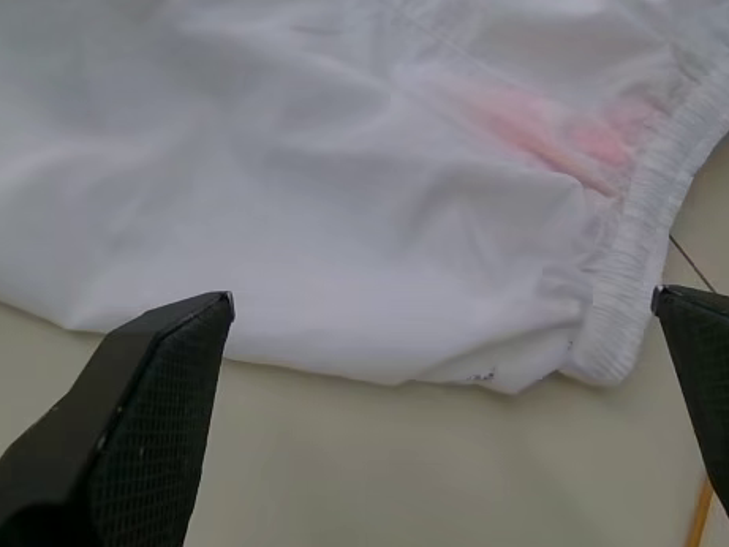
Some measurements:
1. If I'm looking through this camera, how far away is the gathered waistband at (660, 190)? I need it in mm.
302 millimeters
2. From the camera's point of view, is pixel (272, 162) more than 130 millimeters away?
yes
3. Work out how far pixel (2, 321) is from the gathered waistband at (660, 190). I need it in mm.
291 millimeters
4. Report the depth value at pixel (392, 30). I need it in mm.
303 millimeters
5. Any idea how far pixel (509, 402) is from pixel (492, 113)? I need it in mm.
131 millimeters
